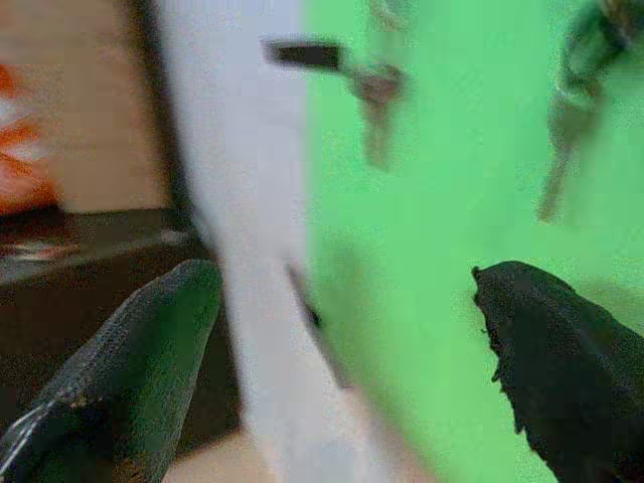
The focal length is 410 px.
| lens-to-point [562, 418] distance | 0.072 m |
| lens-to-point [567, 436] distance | 0.071 m |
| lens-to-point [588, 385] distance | 0.067 m |
